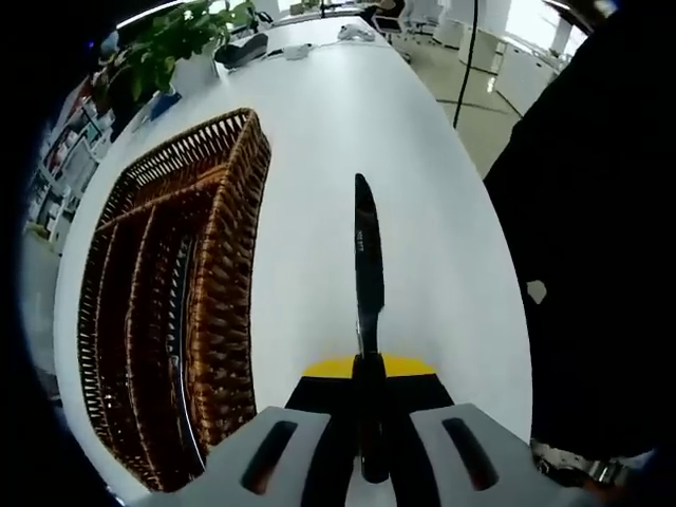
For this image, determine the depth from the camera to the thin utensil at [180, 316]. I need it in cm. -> 12.9 centimetres.
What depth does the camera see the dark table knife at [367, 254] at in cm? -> 13.9 centimetres.
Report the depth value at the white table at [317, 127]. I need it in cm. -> 20.6 centimetres.
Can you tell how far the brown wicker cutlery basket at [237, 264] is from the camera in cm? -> 12.9 centimetres.
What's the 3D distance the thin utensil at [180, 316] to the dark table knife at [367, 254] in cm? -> 15.4 centimetres.
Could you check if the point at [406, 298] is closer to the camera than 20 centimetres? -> Yes.
